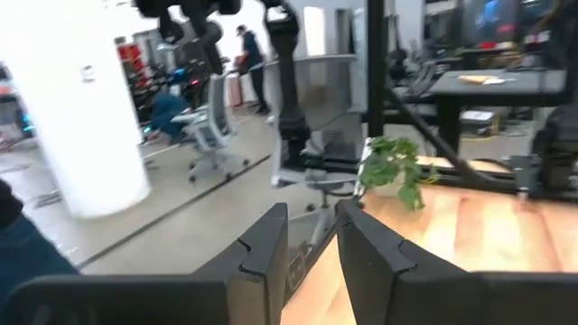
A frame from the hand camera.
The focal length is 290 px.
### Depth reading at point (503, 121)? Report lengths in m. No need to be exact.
3.5 m

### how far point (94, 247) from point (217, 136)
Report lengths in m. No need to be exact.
1.4 m

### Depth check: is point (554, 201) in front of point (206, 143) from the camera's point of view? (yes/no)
yes

